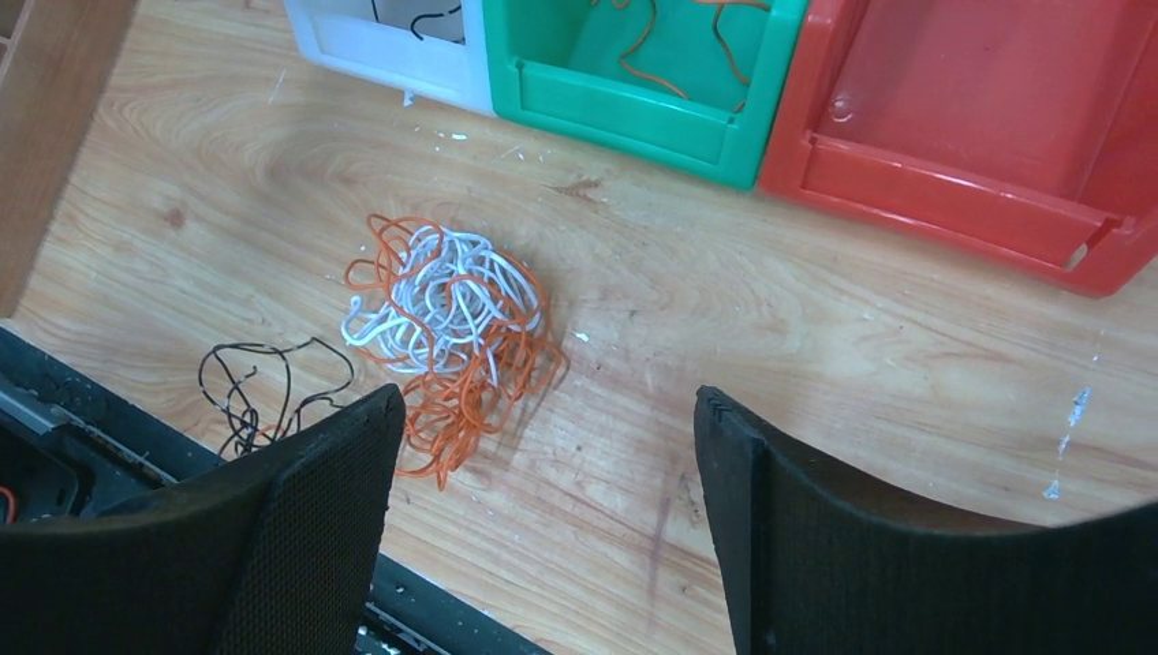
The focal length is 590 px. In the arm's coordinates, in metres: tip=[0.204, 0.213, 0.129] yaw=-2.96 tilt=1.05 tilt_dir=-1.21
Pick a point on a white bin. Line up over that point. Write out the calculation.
White bin: at (355, 37)
Spot straight below the gripper: (641, 406)
Gap right in the picture ≈ -0.126 m
Gap up in the picture ≈ 0.176 m
Picture right, in the arm's axes = (cos(yaw), sin(yaw)) = (cos(-2.96), sin(-2.96)) = (-0.984, -0.181)
Picture up, in the arm's axes = (-sin(yaw), cos(yaw)) = (0.181, -0.984)
Move = gap right × picture right + gap up × picture up = -0.126 × (-0.984, -0.181) + 0.176 × (0.181, -0.984) = (0.156, -0.150) m
New position = tip + move = (0.204, 0.213) + (0.156, -0.150) = (0.360, 0.063) m
Distance to move = √(0.156² + (-0.150)²) = 0.216 m
Lined up already (within 0.02 m)? 0.216 ≥ 0.02, so no
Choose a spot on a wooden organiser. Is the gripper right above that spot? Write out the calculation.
Wooden organiser: at (62, 34)
Spot straight below the gripper: (641, 406)
Gap right in the picture ≈ -0.358 m
Gap up in the picture ≈ 0.233 m
Picture right, in the arm's axes = (cos(yaw), sin(yaw)) = (cos(-2.96), sin(-2.96)) = (-0.984, -0.181)
Picture up, in the arm's axes = (-sin(yaw), cos(yaw)) = (0.181, -0.984)
Move = gap right × picture right + gap up × picture up = -0.358 × (-0.984, -0.181) + 0.233 × (0.181, -0.984) = (0.394, -0.164) m
New position = tip + move = (0.204, 0.213) + (0.394, -0.164) = (0.598, 0.049) m
Distance to move = √(0.394² + (-0.164)²) = 0.427 m
Lined up (within 0.02 m)? 0.427 ≥ 0.02, so no
